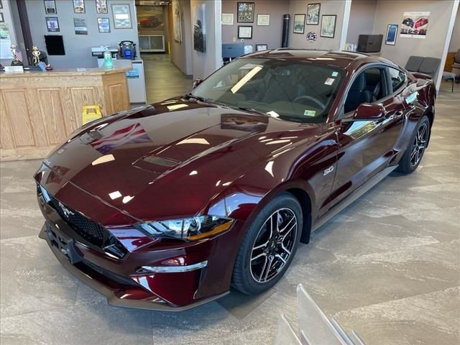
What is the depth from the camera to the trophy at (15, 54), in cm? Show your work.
Opposite edges: (14, 44), (16, 65)
Real span parallel to the image plane: about 27.5 cm
Span in pixels = sqrt((16 - 14)^2 + (65 - 44)^2) = 21 px
Focal length: about 350 px
Distance = focal length * real span / span in pixels = 350 * 27.5 / 21 = 458.3 cm
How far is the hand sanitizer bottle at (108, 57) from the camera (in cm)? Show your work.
Opposite edges: (107, 46), (107, 69)
Real span parallel to the image plane: about 30.0 cm
Span in pixels = 69 - 46 = 23 px
Distance = focal length * real span / span in pixels = 350 * 30.0 / 23 = 456.5 cm
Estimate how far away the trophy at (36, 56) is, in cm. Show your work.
Opposite edges: (36, 46), (36, 65)
Real span parallel to the image plane: about 27.7 cm
Span in pixels = 65 - 46 = 19 px
Distance = focal length * real span / span in pixels = 350 * 27.7 / 19 = 510.3 cm
